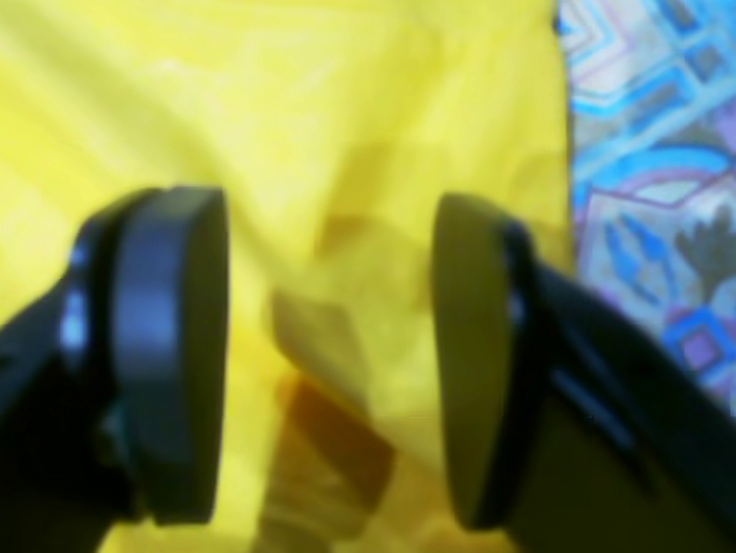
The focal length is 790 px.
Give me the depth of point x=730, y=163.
Its depth is about 7.0 inches.
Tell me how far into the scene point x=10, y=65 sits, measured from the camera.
That's 7.2 inches.
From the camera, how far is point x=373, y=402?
It's 6.6 inches away.
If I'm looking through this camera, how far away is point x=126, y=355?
About 3.3 inches.
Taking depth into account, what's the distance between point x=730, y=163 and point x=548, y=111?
About 1.6 inches.
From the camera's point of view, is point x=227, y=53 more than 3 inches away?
Yes
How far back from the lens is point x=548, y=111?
Approximately 7.1 inches.
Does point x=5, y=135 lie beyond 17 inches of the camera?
No
